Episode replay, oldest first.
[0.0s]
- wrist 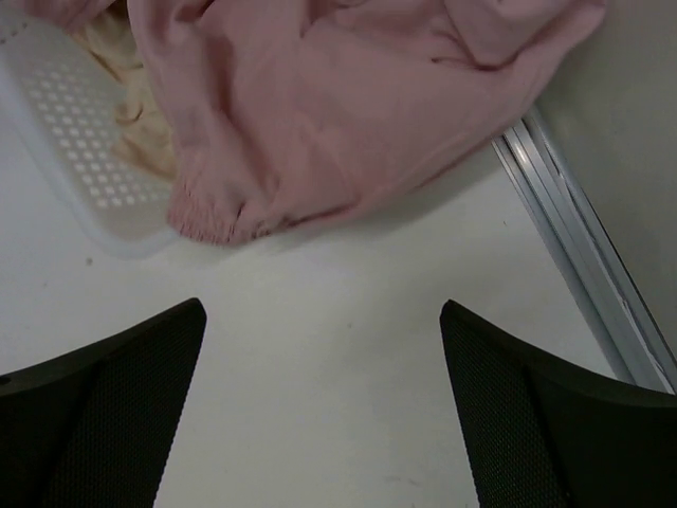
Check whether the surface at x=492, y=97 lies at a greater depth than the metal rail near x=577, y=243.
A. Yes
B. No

B.

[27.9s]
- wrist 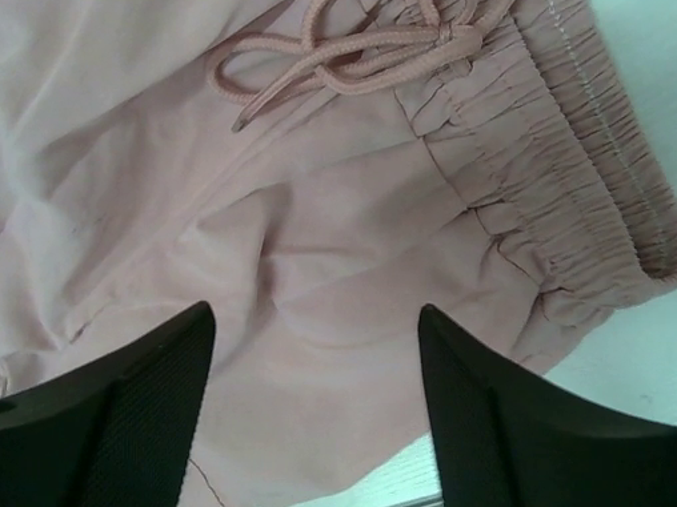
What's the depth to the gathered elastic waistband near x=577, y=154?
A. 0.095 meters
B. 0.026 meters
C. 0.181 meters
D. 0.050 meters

C.

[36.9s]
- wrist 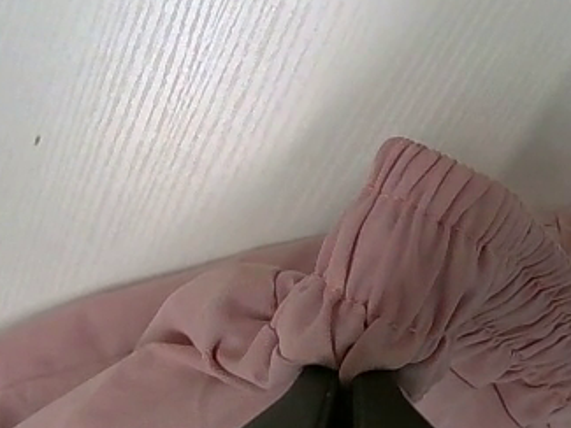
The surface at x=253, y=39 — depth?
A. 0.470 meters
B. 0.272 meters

B.

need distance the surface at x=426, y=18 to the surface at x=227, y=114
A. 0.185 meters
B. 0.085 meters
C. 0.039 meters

B.

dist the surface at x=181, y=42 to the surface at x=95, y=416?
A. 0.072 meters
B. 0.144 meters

B.

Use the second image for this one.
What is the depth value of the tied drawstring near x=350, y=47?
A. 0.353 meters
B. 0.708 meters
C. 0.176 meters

C.

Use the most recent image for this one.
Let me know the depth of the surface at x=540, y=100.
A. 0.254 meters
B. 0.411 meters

A.

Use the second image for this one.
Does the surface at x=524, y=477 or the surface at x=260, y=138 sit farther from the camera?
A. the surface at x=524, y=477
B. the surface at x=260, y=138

B.

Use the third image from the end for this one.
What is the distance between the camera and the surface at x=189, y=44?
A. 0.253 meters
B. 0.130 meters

A.

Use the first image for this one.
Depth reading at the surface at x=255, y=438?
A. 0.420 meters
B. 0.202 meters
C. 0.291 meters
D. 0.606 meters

A.

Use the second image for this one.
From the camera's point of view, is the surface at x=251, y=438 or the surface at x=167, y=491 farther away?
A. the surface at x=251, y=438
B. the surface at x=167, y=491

A.

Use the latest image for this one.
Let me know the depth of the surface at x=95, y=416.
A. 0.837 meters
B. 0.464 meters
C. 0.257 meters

C.

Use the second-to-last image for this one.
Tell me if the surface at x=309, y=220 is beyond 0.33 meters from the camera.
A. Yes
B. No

B.

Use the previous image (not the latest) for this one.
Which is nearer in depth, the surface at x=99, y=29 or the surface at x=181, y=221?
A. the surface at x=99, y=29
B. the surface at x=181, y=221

A.

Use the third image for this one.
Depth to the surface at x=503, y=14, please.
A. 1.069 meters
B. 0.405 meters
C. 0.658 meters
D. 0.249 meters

D.

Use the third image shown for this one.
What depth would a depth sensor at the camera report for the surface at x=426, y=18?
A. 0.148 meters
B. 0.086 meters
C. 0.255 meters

C.

